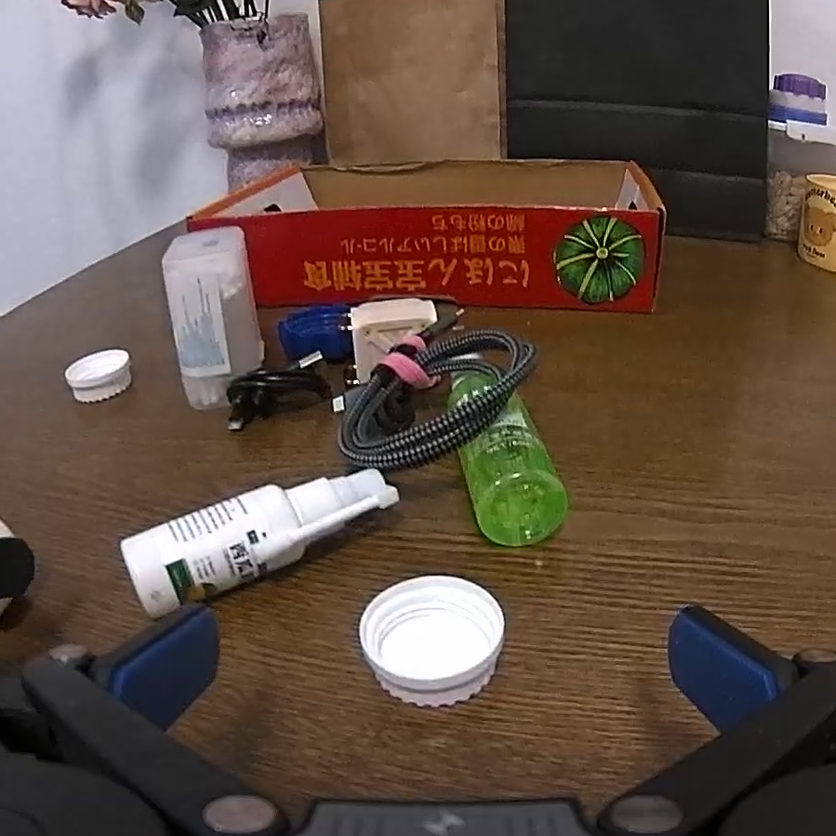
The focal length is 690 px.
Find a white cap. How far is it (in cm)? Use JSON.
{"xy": [100, 375], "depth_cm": 36.1}
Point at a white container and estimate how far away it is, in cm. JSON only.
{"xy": [209, 290], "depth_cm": 31.8}
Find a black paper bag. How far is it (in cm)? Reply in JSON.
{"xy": [638, 22], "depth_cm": 53.5}
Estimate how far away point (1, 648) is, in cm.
20.2
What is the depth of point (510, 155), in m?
0.629
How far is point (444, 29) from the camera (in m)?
0.623
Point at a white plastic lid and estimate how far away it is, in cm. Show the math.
Pixel: (431, 635)
Edges: (360, 641), (502, 641)
Apparent size = 502 - 360 = 142 px
Real size: about 4.0 cm
Depth = focal length * real size / apparent size = 690 * 4.0 / 142 = 19.4 cm
